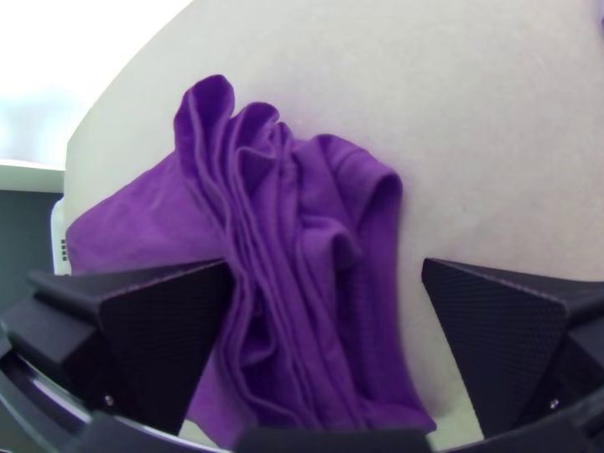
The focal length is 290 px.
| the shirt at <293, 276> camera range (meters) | 0.10 |
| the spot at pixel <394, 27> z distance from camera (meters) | 0.11 |
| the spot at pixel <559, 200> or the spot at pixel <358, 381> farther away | spot at pixel <358, 381> |
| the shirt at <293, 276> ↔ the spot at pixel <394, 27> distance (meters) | 0.12 |
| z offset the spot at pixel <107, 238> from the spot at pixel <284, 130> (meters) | 0.04 |
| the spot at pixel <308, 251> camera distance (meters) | 0.10 |
